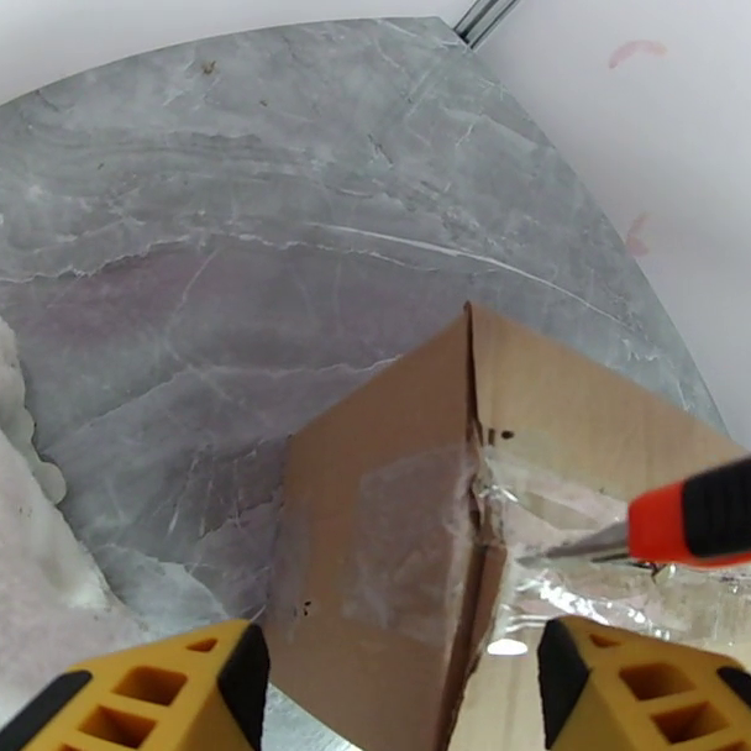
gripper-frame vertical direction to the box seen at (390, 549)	Down.
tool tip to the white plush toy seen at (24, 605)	10.9 cm.
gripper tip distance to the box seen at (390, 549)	6.1 cm.
